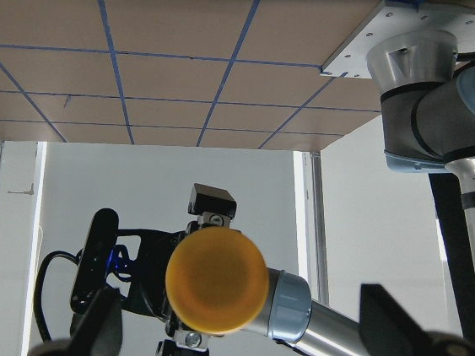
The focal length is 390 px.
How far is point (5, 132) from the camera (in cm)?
131.4
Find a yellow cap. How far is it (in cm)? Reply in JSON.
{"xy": [218, 282], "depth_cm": 24.5}
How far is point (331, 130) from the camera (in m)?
1.290
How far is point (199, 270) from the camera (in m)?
0.249
